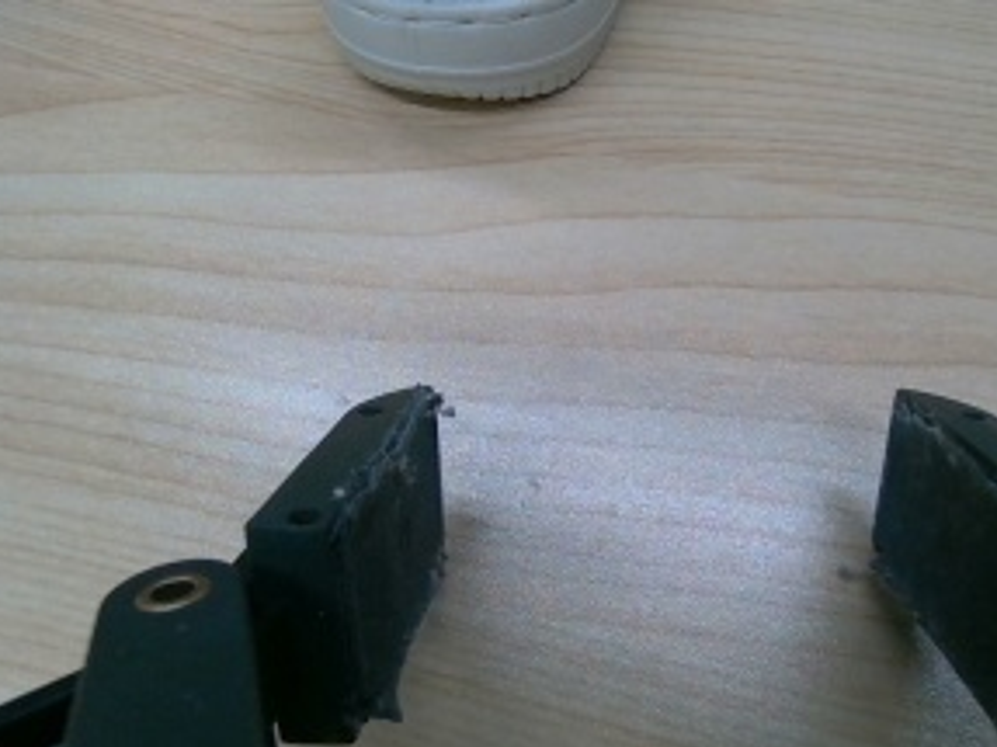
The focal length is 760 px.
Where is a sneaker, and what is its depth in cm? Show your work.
Location: (501, 50)
Opposite edges: (345, 50), (599, 50)
Size in the image = 599 - 345 = 254 px
Physical size ≈ 4.9 cm
Distance from the camera = focal length · physical size / size in the image = 760 · 4.9 / 254 = 14.7 cm
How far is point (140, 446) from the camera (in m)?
0.114
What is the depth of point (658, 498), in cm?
11.1
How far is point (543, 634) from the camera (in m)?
0.101
